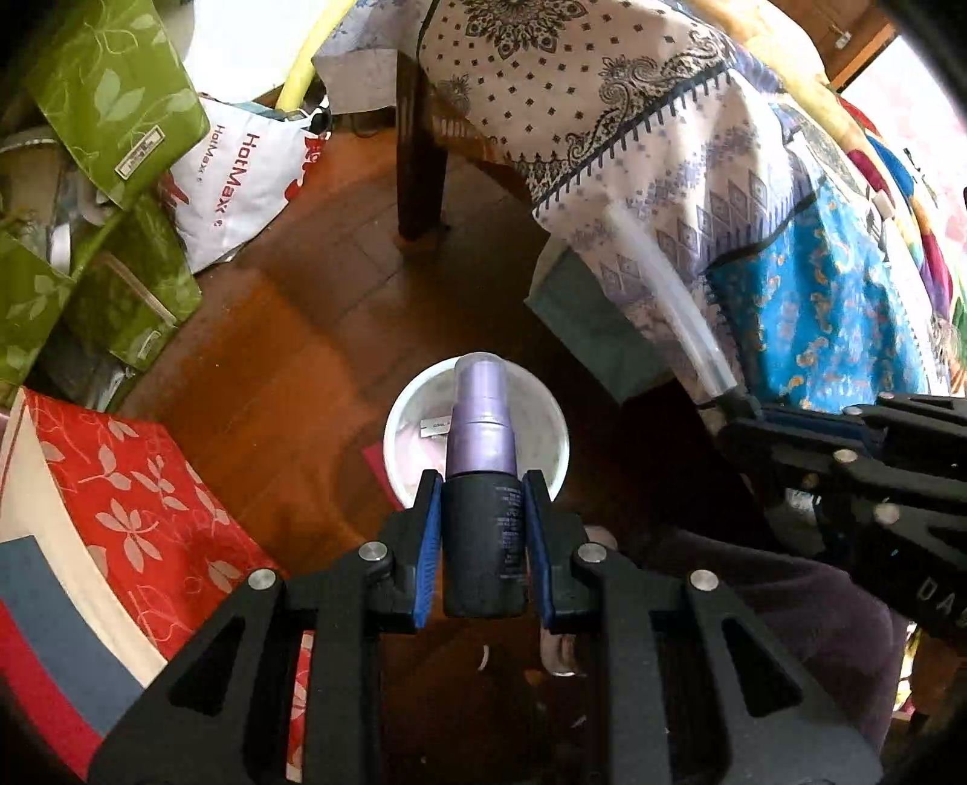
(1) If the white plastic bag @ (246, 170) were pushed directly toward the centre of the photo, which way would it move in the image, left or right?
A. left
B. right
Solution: B.
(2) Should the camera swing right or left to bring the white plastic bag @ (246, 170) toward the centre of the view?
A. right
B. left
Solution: B.
